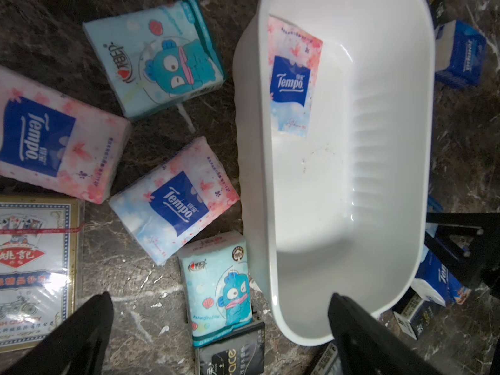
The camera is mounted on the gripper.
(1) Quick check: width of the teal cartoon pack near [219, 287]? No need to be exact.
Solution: 5cm wide.
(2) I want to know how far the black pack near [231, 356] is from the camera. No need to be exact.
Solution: Roughly 18cm from the viewpoint.
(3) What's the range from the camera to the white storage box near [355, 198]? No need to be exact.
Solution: The white storage box near [355, 198] sits about 24cm away.
